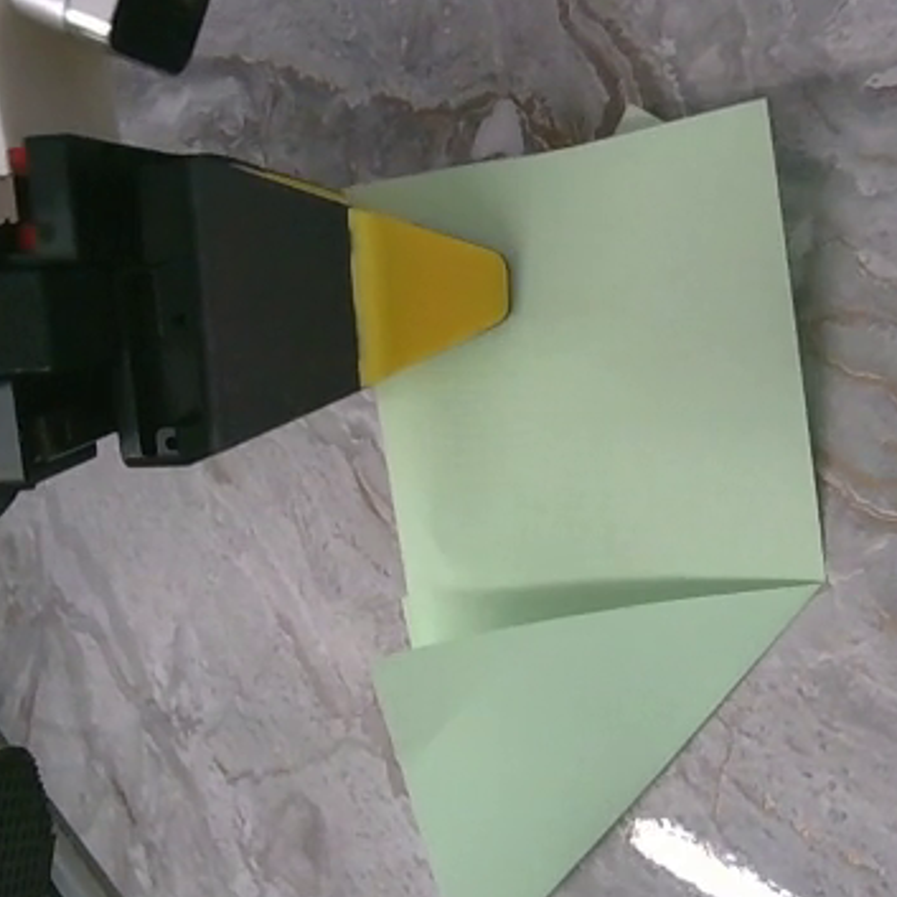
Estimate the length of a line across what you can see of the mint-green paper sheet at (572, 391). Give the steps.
Physical span: about 14.7 cm
Endpoints: (544, 156), (623, 812)
Span in the image = sqrt((623 - 544)^2 + (812 - 156)^2) = 661 px
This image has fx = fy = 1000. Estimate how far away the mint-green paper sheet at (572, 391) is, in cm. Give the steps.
Depth = focal length * physical span / span in the image = 1000 * 14.7 / 661 = 22.2 cm
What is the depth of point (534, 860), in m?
0.23
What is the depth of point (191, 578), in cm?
37.0
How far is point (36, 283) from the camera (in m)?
0.17
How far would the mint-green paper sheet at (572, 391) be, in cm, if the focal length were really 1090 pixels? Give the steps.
Depth = focal length * physical span / span in the image = 1090 * 14.7 / 661 = 24.2 cm
